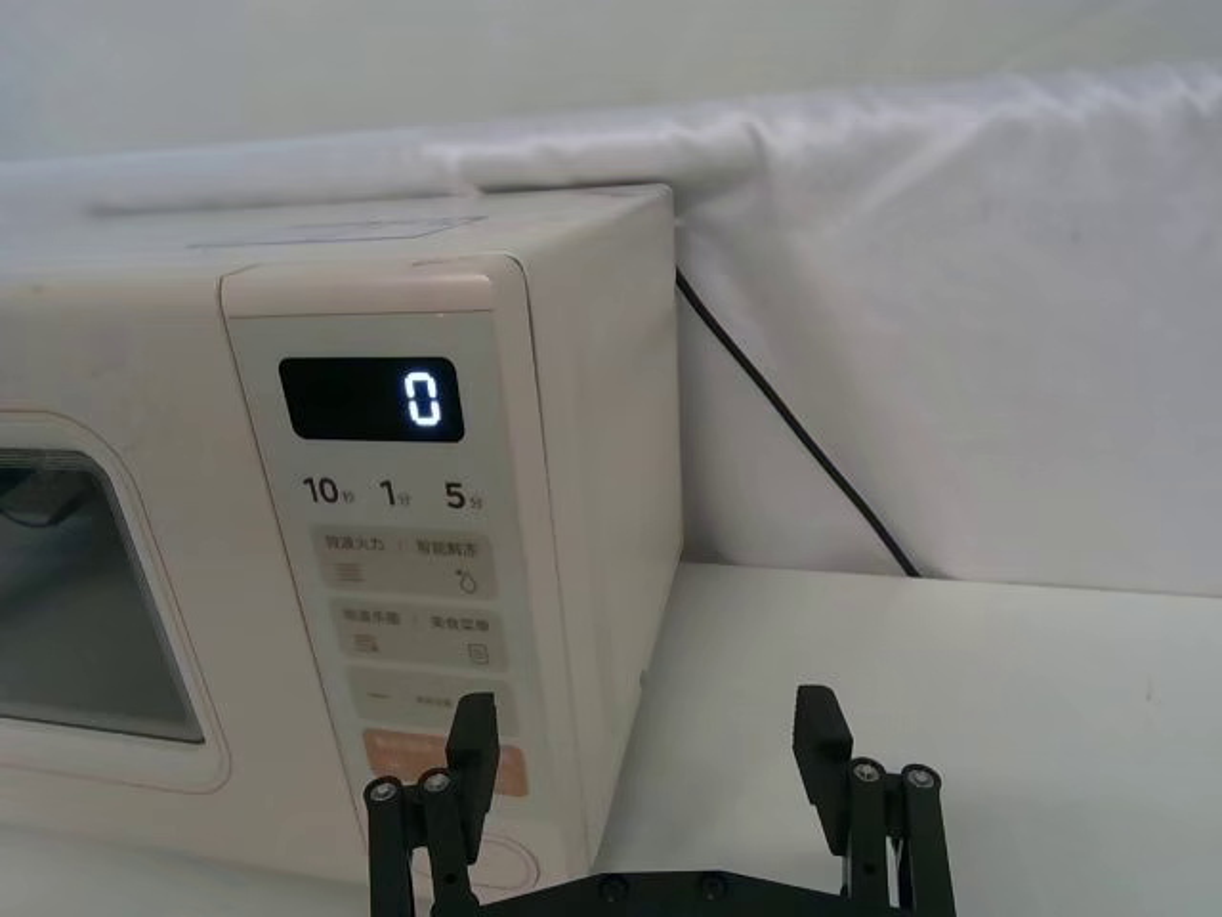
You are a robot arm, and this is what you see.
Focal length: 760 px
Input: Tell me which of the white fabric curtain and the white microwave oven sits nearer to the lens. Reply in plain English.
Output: The white microwave oven is closest.
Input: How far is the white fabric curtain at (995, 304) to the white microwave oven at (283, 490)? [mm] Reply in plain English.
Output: My estimate is 376 mm.
